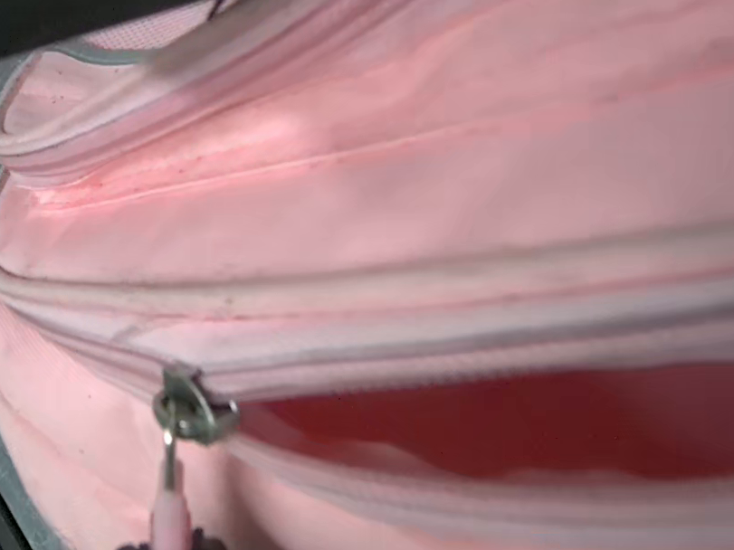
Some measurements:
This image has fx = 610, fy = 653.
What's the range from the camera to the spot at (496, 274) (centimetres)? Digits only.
7.2

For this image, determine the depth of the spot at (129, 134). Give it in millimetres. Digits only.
90

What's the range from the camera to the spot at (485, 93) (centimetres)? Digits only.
7.6

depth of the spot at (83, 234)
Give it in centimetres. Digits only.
10.1

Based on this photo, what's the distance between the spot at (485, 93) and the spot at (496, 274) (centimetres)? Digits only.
2.0

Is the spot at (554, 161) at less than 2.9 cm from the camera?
no

